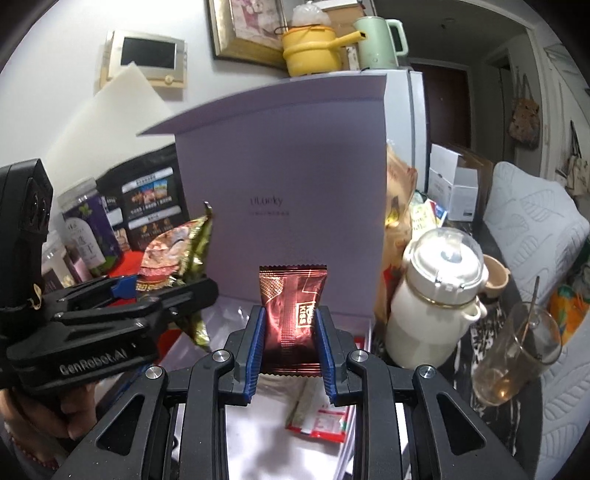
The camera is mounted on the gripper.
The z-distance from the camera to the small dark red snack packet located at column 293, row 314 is 118 mm.
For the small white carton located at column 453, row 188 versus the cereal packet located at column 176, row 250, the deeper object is the small white carton.
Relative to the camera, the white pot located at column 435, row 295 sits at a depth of 164 mm.
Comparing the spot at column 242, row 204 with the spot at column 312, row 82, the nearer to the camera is the spot at column 312, row 82.
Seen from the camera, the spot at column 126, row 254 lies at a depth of 251 mm.
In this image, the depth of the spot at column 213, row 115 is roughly 179 mm.
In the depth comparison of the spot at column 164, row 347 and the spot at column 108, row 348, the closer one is the spot at column 108, row 348.
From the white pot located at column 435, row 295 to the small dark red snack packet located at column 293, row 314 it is 131 mm.
